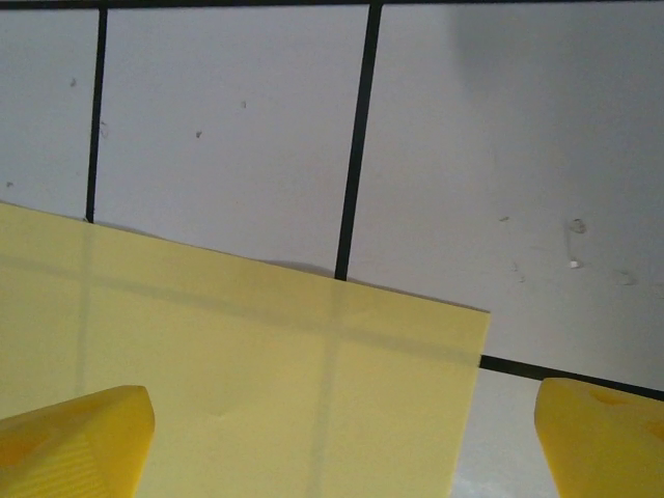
**Question:** Not the pixel distance, the real one: how far is the point at (443, 471) from the point at (231, 440)? A rough figure will do.
**Answer:** 3 in

**Question:** Please report the distance between the lens and the point at (557, 213). A rough figure will do.
**Answer:** 4 in

**Question:** At what distance from the camera does the point at (471, 32) appear? A rough figure will do.
**Answer:** 4 in

**Question:** Next: the point at (443, 471) or the point at (113, 204), which is closer to the camera?
**Answer:** the point at (443, 471)

